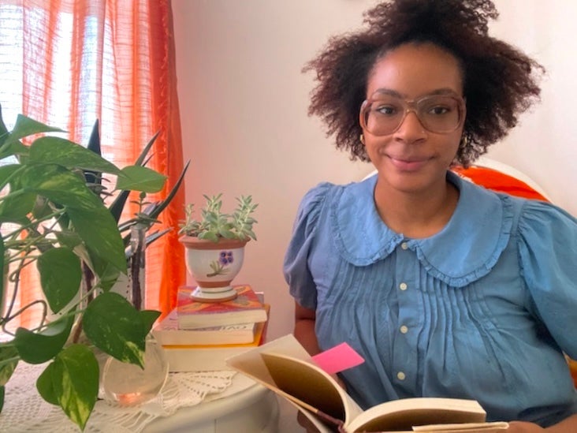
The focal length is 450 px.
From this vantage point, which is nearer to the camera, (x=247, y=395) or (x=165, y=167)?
(x=247, y=395)

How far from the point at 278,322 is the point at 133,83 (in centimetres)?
72

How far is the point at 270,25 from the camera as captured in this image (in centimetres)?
121

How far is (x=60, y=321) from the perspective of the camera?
0.35 m

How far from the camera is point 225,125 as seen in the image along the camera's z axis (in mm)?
1212

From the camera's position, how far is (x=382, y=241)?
789 millimetres

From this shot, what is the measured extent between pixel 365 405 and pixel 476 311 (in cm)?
24

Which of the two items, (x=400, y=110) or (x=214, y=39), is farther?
(x=214, y=39)

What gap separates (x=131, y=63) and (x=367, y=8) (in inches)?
26.3

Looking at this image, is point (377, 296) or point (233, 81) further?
point (233, 81)

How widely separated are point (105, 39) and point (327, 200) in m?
0.52

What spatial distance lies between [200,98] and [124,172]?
837 millimetres

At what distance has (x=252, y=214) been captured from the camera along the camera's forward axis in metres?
1.25

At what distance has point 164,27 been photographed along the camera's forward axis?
0.98 meters

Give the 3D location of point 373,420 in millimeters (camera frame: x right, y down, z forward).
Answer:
(83, 199, 443)

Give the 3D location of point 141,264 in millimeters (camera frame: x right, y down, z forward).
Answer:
(-207, 68, 640)

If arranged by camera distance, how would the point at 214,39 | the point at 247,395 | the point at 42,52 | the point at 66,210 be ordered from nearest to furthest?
the point at 66,210 → the point at 247,395 → the point at 42,52 → the point at 214,39

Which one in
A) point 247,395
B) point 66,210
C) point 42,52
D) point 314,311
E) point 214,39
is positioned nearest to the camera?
point 66,210

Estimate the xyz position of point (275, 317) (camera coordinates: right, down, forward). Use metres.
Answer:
(-0.04, 0.28, 1.27)

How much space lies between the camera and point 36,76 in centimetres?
70

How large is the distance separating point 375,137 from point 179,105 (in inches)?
23.9

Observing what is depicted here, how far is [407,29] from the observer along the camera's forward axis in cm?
77

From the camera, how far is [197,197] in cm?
122
